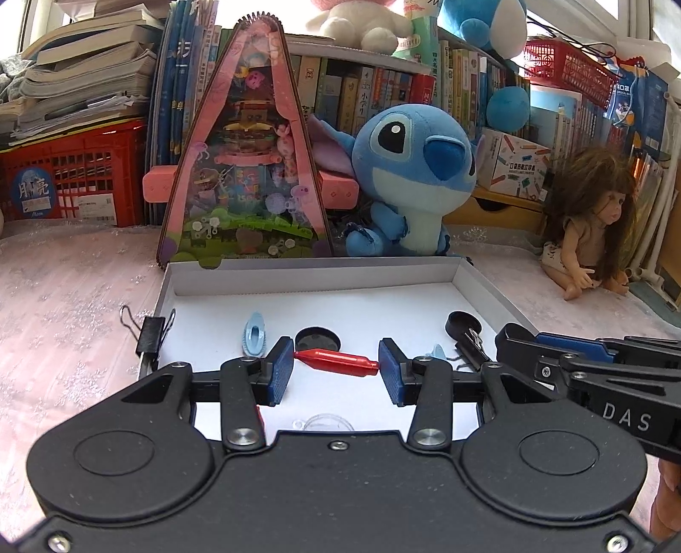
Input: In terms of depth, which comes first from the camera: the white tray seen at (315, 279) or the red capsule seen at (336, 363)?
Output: red capsule
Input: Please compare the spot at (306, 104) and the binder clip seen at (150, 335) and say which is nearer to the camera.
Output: binder clip seen at (150, 335)
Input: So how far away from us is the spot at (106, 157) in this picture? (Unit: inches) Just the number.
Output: 11.6
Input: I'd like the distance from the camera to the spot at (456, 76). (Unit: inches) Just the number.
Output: 15.9
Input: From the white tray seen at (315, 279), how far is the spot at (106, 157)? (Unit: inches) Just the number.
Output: 11.8
